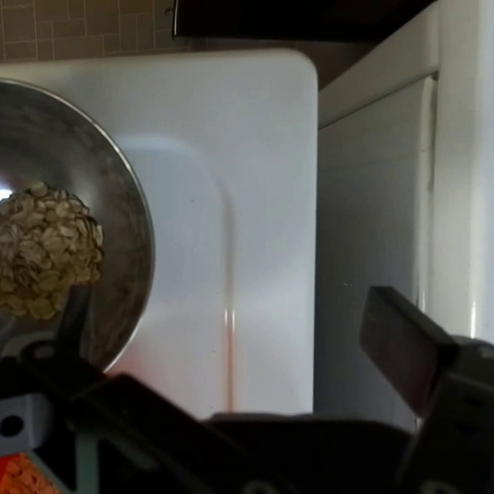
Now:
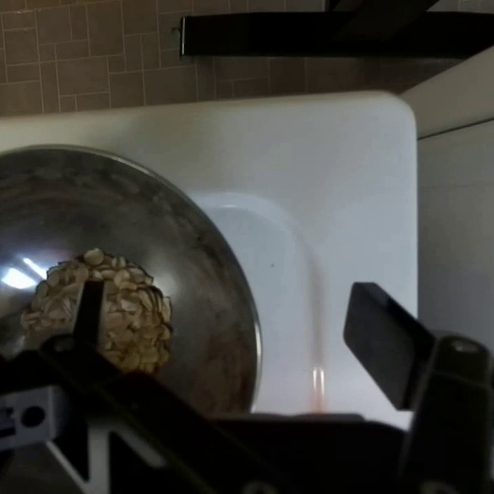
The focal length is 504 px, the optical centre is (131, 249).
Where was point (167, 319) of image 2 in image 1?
[100, 244]
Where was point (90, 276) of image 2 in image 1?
[35, 206]
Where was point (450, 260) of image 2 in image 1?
[376, 215]
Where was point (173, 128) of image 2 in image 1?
[110, 78]
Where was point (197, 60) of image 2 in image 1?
[191, 40]
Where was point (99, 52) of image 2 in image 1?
[96, 30]
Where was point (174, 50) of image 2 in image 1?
[169, 30]
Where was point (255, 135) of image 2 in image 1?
[180, 86]
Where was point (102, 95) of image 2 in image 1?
hidden
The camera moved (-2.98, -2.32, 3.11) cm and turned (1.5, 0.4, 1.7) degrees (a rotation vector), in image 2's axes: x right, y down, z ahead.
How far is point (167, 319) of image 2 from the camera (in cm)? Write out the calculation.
Same point in image 1: (100, 244)
Lens distortion: small
Corrected for the turn = (100, 244) rotated by (-1.5, -0.4, -1.7) degrees = (97, 258)
Shift in x = 97 - 167 = -70 px
Pixels from centre = 97 - 131 = -34 px
Depth = (focal length × move right - pixels from centre × move ahead) / shift = (504 × (-2.98) - (-34) × 3.11) / (-70) = (-1501.92 - (-105.74)) / (-70) = -1396.18 / (-70) = 19.9 cm
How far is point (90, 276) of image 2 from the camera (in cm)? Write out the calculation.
Same point in image 1: (35, 206)
Lens distortion: small
Corrected for the turn = (35, 206) rotated by (-1.5, -0.4, -1.7) degrees = (30, 222)
Shift in x = 30 - 90 = -60 px
Pixels from centre = 30 - 131 = -101 px
Depth = (focal length × move right - pixels from centre × move ahead) / shift = (504 × (-2.98) - (-101) × 3.11) / (-60) = (-1501.92 - (-314.11)) / (-60) = -1187.81 / (-60) = 19.8 cm
